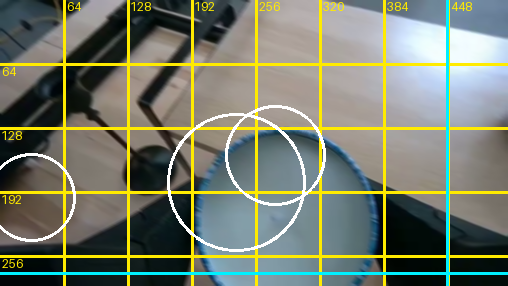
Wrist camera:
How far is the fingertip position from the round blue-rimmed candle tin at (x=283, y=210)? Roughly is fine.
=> 2 centimetres
